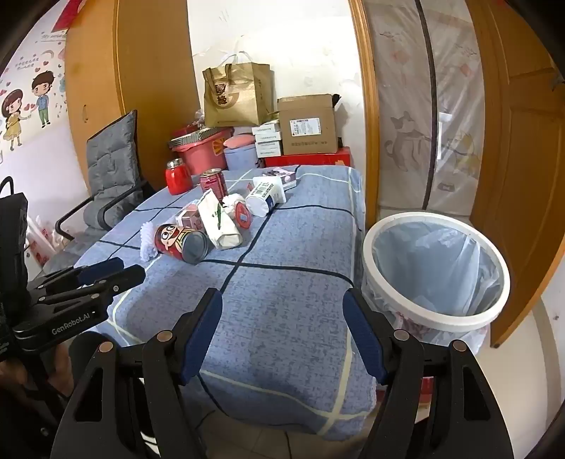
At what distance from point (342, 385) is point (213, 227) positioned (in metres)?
0.269

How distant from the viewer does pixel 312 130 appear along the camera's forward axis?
84.5 cm

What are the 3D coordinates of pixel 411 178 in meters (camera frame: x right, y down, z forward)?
(0.851, -0.386, 1.188)

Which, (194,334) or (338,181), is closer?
(194,334)

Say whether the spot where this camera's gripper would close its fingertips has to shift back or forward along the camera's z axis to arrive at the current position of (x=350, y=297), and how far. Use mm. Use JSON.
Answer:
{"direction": "back", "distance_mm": 30}

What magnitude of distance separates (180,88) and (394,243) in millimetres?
1263

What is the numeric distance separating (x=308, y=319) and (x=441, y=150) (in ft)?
4.588

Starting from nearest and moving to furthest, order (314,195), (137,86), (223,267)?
(223,267)
(314,195)
(137,86)

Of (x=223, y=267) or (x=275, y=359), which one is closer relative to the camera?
(x=275, y=359)

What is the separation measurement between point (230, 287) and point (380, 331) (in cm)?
20.6

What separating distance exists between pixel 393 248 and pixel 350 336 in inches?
8.68

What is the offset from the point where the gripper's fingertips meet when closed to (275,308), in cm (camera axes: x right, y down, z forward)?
(-0.7, 3.7, 8.9)

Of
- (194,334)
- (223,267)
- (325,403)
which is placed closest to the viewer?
(194,334)

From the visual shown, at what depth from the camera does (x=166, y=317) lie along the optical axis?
0.221 metres

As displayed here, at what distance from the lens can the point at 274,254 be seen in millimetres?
296

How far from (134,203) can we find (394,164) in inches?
55.16

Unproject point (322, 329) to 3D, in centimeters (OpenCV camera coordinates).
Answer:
(4.1, 9.0, 19.6)

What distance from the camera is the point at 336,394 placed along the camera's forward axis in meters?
0.153

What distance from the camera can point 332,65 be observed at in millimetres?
767

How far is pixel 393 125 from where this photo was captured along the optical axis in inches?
41.01

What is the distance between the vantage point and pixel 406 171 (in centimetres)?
117.5

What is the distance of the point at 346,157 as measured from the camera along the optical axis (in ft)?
2.884

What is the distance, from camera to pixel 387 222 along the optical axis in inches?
12.83

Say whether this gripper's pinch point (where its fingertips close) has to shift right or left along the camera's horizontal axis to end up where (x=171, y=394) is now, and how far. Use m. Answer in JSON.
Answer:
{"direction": "left", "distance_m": 0.033}

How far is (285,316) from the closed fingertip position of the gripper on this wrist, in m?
0.092

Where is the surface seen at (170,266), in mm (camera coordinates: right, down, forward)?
(-170, 45, 302)

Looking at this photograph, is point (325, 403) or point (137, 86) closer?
point (325, 403)
